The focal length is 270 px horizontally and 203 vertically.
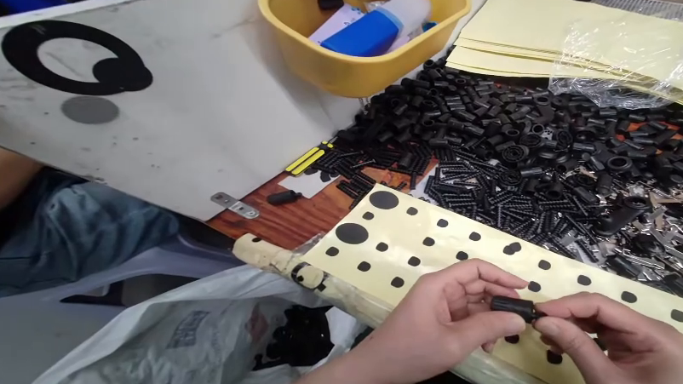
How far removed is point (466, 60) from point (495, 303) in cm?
54.5

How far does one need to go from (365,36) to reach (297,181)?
0.838 ft

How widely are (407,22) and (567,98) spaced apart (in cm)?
33.6

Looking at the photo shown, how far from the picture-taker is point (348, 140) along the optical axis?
0.429 metres

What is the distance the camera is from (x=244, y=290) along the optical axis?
0.531 metres

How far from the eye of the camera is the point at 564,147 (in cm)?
30.3

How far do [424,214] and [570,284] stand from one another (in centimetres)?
18.7

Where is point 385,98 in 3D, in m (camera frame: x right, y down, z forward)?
(0.069, -0.209, 0.448)

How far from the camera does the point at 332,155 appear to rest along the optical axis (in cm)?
42.7

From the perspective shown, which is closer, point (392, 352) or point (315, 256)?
point (392, 352)

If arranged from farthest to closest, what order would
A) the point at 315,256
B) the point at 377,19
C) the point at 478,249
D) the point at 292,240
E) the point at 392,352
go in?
the point at 292,240
the point at 315,256
the point at 478,249
the point at 377,19
the point at 392,352

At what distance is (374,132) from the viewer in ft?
1.365

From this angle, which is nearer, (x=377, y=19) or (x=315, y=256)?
(x=377, y=19)

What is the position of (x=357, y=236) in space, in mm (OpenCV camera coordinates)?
(21, 68, 334)

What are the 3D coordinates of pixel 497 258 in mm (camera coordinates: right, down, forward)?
(165, 100, 266)

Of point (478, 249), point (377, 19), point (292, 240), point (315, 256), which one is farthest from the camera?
point (292, 240)

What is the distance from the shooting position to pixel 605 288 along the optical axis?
20.7 centimetres

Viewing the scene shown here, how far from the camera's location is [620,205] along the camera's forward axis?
0.240 m

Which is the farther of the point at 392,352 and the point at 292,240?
the point at 292,240

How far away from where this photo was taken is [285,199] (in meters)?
0.393

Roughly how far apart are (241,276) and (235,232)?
6.63 inches

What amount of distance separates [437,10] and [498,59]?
21.6 centimetres

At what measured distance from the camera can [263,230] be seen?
1.274ft
